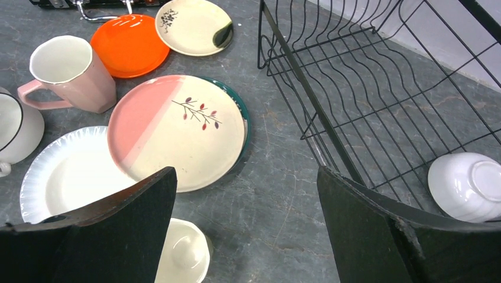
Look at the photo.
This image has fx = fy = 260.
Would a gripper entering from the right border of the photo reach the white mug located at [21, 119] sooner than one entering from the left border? No.
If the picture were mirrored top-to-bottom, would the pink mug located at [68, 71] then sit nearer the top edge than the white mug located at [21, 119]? No.
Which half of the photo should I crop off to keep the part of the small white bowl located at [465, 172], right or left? Left.
